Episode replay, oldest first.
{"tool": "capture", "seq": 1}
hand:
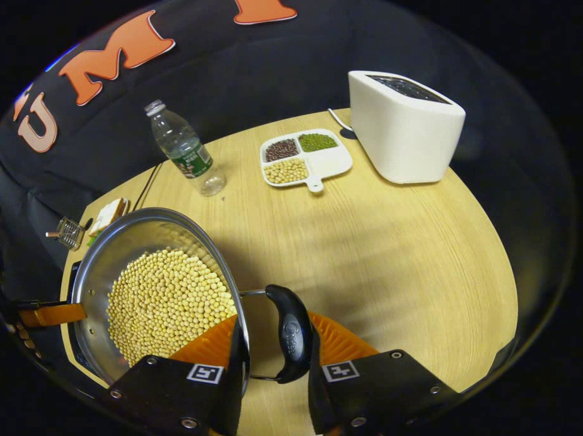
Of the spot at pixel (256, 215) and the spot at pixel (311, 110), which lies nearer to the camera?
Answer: spot at pixel (256, 215)
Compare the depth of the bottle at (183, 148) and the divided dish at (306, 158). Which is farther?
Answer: divided dish
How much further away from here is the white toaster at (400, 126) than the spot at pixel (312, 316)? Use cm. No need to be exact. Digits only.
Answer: 7
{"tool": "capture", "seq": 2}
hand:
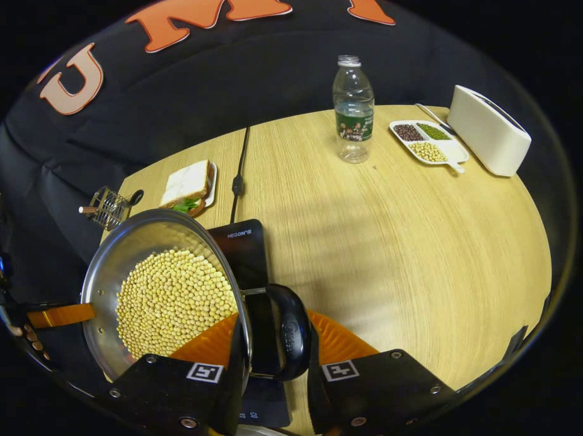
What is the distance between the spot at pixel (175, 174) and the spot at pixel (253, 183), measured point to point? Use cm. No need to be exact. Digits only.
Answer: 18
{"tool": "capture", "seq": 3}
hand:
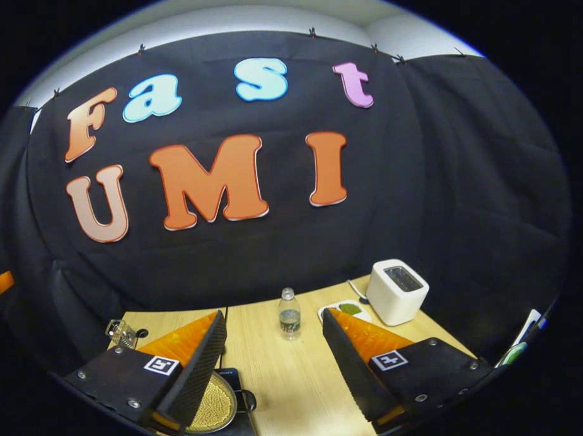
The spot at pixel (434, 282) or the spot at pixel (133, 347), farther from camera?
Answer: spot at pixel (434, 282)
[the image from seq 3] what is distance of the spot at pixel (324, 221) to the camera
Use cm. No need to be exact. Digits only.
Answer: 74
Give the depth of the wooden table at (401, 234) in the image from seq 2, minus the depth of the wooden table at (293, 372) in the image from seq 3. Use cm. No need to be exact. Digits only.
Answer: -12
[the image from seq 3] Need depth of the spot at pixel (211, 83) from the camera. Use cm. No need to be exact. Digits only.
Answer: 49
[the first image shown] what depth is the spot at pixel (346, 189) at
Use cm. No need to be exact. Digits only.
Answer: 30
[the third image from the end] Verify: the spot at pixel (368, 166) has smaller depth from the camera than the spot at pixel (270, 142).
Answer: yep
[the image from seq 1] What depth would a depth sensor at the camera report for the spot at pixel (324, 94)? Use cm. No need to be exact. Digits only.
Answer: 46
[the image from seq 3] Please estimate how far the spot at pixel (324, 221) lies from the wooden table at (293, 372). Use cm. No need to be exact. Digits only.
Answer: 58
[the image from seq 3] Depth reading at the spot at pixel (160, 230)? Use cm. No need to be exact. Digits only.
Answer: 57
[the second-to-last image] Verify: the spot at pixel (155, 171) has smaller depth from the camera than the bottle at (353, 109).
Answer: nope
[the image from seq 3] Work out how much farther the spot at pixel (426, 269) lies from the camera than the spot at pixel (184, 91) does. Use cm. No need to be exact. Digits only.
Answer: 42
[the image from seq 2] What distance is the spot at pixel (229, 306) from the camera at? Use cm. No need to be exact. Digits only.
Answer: 16
